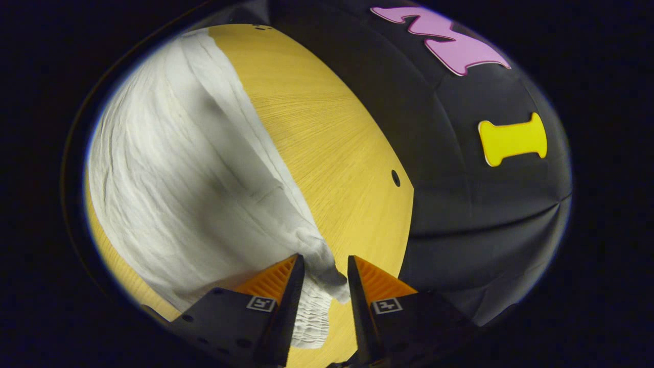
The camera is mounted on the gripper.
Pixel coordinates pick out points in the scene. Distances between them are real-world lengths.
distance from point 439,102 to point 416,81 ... 4.2in
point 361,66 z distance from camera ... 15.4in
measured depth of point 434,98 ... 13.9in
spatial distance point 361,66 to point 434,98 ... 10.4in
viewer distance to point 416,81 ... 13.5in
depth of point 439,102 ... 13.8in
